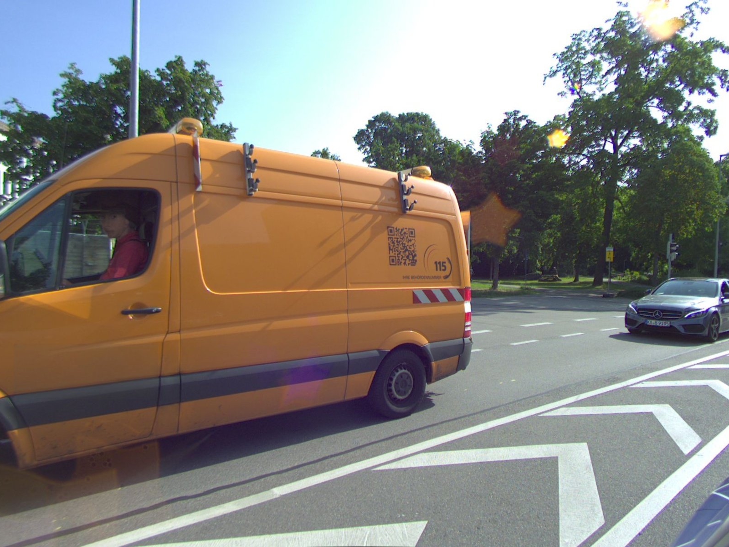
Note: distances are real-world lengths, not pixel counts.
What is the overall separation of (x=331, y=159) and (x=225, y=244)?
1396 millimetres

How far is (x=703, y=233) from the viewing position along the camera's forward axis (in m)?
31.6

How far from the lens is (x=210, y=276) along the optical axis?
354 centimetres

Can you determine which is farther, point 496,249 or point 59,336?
point 496,249

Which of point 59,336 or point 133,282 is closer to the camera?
point 59,336

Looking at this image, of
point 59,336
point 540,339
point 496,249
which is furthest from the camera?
point 496,249

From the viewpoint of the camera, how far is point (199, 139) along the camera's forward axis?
12.0 feet

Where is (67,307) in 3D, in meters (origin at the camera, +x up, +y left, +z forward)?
(-0.21, 1.93, 2.94)

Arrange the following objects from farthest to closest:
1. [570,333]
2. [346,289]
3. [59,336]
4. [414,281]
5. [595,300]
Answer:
1. [595,300]
2. [570,333]
3. [414,281]
4. [346,289]
5. [59,336]

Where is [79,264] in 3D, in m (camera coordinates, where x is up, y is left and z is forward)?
(0.06, 2.12, 3.34)

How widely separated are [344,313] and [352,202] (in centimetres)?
106

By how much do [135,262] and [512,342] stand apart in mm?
7925

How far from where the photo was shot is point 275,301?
3847 millimetres

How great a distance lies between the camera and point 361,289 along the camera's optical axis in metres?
4.42

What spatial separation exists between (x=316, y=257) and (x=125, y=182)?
5.38ft

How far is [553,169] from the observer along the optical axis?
29.3m

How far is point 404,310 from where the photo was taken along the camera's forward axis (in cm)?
472

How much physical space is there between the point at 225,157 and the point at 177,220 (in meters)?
0.68

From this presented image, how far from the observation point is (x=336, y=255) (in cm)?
428

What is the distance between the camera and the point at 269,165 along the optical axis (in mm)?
3970

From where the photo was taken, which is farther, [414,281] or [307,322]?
[414,281]

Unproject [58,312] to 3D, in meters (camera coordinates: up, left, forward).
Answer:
(-0.25, 1.98, 2.92)

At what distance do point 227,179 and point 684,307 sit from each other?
10.7 meters
